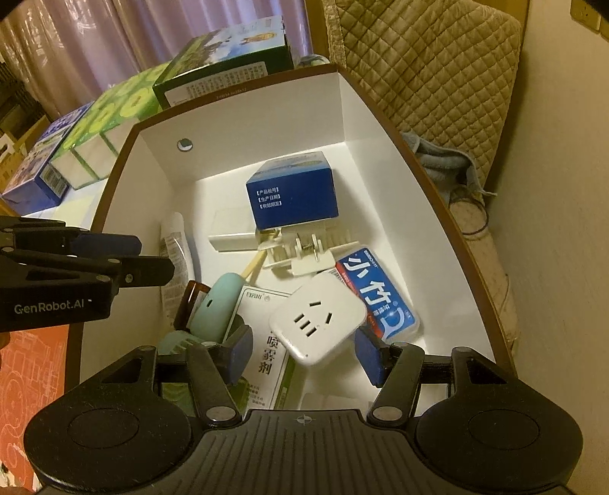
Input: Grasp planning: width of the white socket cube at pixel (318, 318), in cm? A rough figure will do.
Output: about 6 cm
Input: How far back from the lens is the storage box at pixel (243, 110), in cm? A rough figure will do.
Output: about 28 cm
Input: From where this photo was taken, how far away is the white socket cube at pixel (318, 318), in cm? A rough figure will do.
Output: about 18 cm
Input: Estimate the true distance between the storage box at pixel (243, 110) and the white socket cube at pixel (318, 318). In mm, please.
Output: about 242 mm
